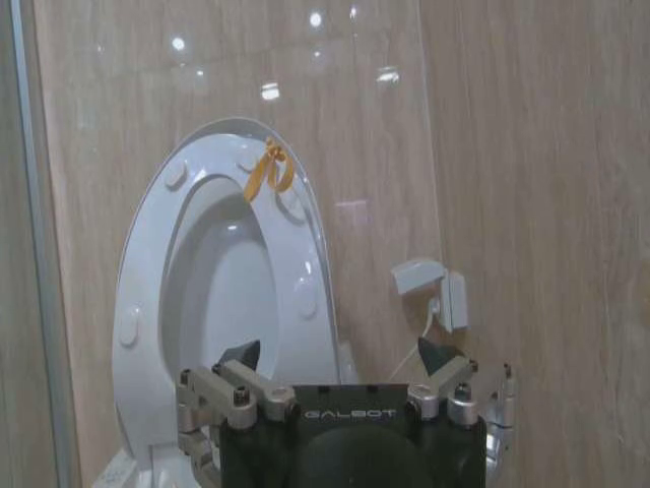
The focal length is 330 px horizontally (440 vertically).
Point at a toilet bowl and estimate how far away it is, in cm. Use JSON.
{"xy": [221, 271], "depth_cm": 63.7}
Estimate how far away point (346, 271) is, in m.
0.882
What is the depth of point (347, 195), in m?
0.890
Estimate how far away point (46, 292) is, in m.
0.889
